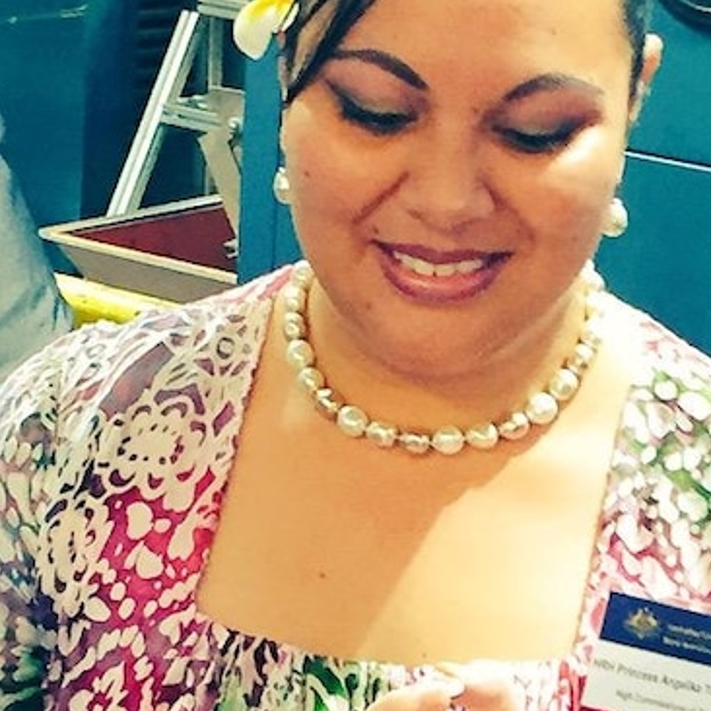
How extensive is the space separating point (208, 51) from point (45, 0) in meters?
0.27

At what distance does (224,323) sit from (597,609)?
337mm

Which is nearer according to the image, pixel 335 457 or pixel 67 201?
pixel 335 457

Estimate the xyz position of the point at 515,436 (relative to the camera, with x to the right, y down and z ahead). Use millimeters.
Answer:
(106, 53, 1514)

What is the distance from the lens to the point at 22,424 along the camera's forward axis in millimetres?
1552

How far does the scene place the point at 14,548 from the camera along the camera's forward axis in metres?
1.51

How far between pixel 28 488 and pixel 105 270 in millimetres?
1507

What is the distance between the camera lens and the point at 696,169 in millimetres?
2176

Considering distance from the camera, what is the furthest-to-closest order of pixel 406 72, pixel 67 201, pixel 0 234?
pixel 67 201
pixel 0 234
pixel 406 72

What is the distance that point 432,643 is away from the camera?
146 cm

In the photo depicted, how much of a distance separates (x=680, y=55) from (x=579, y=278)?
69cm

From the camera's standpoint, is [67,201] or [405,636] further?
[67,201]

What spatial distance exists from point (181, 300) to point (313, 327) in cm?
139

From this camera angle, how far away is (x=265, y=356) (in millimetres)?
1571

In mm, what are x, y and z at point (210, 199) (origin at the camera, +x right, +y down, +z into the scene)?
(-210, -227, 3380)

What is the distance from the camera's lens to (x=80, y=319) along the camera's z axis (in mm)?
2948

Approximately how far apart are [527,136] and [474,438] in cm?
20

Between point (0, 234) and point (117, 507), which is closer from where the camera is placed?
point (117, 507)

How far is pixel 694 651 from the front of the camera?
1427 mm

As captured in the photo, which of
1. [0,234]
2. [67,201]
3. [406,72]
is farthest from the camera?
[67,201]

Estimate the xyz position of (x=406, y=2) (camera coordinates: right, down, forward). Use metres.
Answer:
(0.03, -0.22, 1.43)

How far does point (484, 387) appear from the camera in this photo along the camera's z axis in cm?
152

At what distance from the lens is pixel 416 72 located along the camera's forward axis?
1.43 metres
